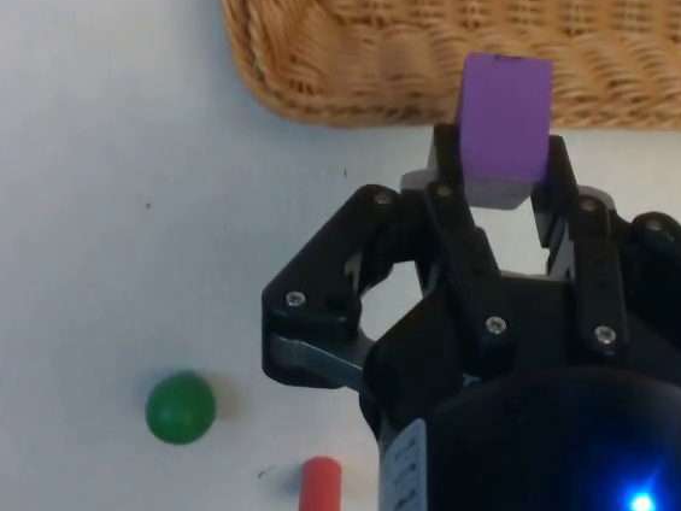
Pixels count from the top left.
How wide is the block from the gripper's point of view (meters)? 0.026
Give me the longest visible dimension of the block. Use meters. 0.045
